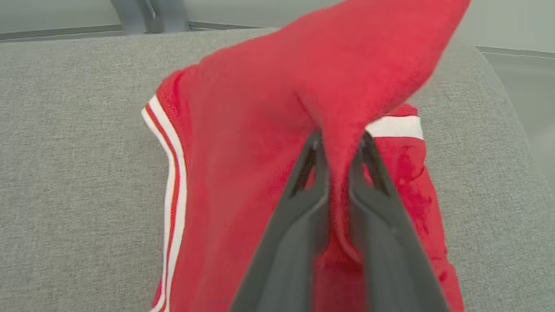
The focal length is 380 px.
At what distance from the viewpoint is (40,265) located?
0.876ft

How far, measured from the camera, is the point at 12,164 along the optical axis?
11.61 inches

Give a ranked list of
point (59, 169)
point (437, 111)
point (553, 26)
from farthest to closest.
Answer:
point (553, 26) > point (437, 111) > point (59, 169)

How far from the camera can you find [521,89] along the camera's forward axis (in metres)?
0.70

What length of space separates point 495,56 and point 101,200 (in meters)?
0.76

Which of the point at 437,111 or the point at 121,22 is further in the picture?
the point at 121,22

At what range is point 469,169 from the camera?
0.30 meters

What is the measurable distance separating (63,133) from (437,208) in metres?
0.28

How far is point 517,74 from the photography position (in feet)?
2.33

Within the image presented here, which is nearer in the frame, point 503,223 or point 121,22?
point 503,223

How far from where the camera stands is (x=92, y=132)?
1.008 ft

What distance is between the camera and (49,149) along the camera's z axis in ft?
0.98

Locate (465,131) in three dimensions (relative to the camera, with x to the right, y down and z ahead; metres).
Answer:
(0.167, -0.021, 0.319)

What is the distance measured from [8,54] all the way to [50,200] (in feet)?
0.54

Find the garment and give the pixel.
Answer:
(332,88)

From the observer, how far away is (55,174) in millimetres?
292

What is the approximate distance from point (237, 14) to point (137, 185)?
0.48 metres

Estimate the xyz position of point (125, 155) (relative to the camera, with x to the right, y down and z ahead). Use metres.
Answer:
(-0.112, -0.002, 0.298)
